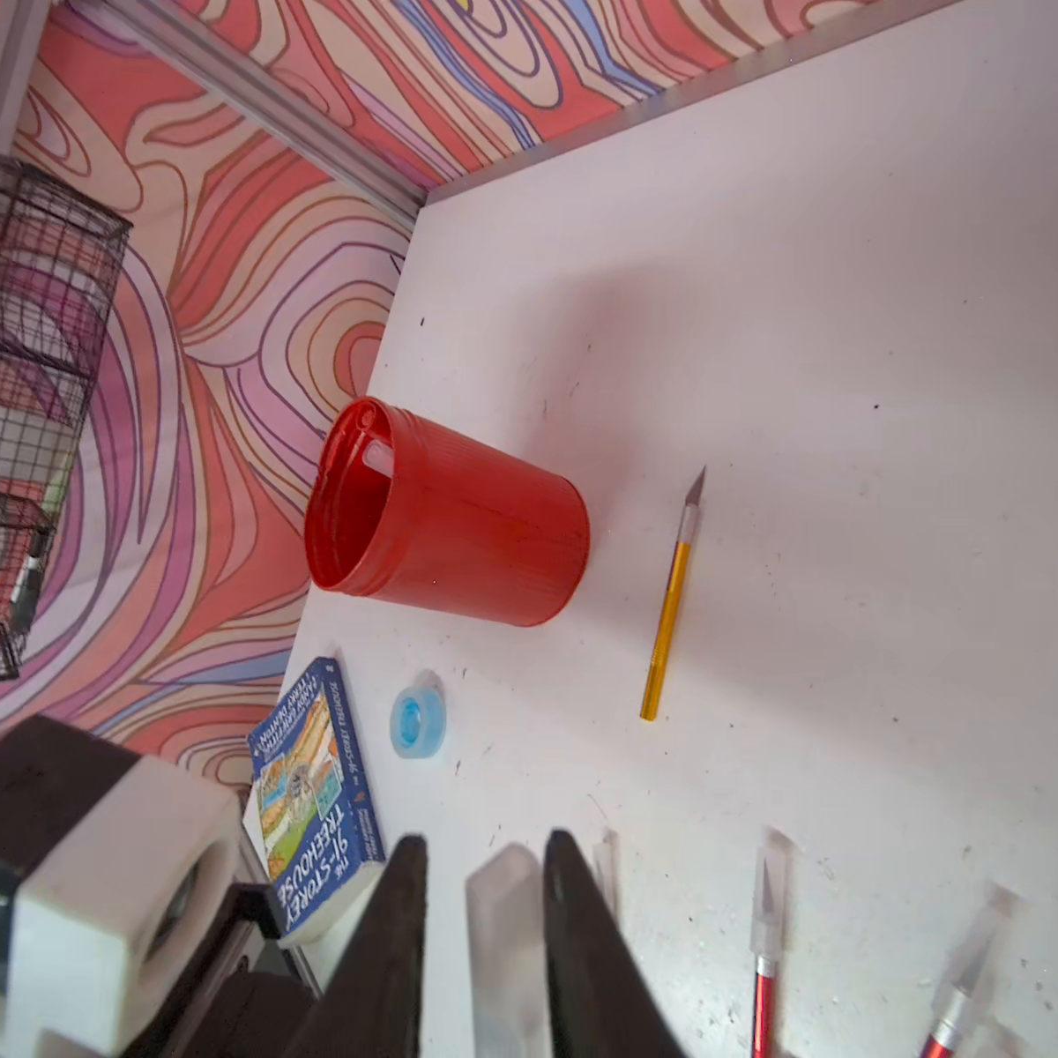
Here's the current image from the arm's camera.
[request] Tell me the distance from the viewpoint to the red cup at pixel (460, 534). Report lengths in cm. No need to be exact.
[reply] 32
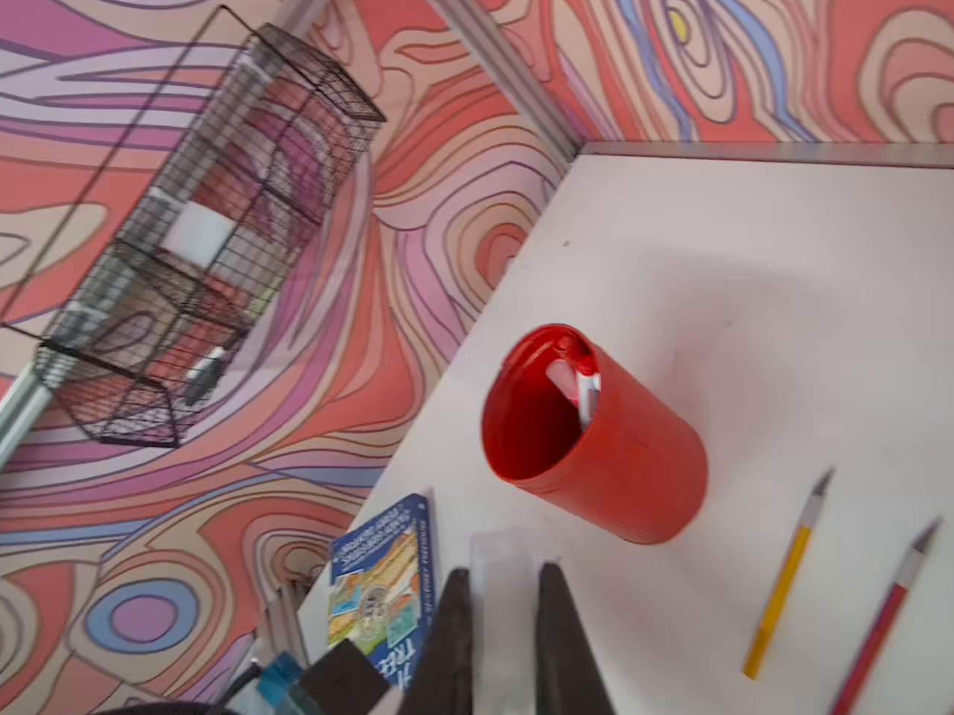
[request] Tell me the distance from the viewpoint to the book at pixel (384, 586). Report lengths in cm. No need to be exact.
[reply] 53
